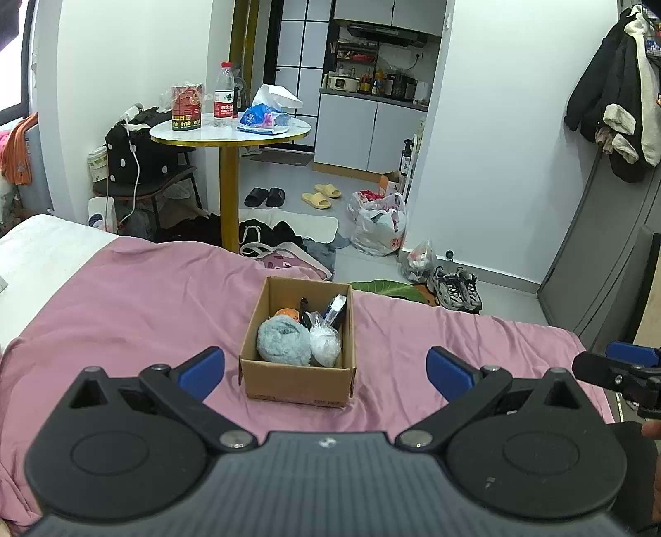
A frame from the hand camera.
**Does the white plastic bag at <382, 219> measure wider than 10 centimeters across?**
Yes.

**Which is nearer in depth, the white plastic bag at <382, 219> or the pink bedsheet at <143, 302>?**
The pink bedsheet.

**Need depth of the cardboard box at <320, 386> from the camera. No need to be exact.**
39 centimeters.

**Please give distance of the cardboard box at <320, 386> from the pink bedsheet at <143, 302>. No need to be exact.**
40 centimeters.

